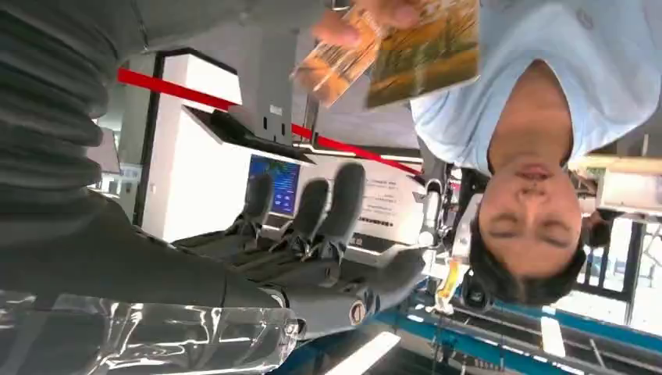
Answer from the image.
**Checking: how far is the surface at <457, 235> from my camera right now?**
178.2 cm

